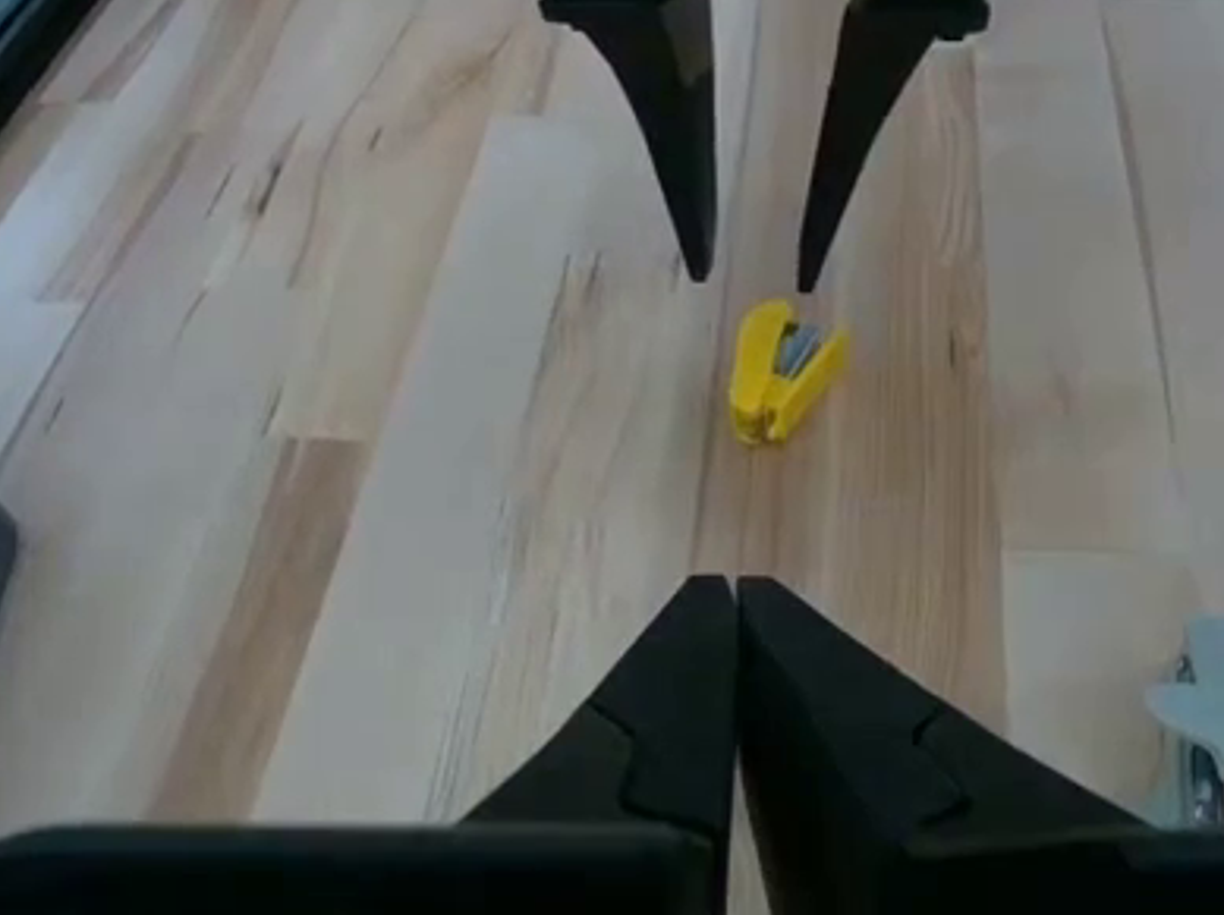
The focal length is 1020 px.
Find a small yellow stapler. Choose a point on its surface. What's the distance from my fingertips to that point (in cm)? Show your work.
Where the fingertips would meet: pixel (737, 618), depth ≈ 11.0 cm
Small yellow stapler: pixel (785, 350), depth ≈ 28.3 cm
Forward = object depth - fingertip depth = 28.3 - 11.0 = 17.3 cm
Right of the fingertips ≈ 2.9 cm
Down from the fingertips ≈ -4.4 cm
Distance = sqrt(forward^2 + right^2 + down^2) = sqrt(17.3^2 + 2.9^2 + (-4.4)^2) = 18.1 cm
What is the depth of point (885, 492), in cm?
26.8
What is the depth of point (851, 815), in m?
0.066
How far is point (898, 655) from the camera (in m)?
0.243
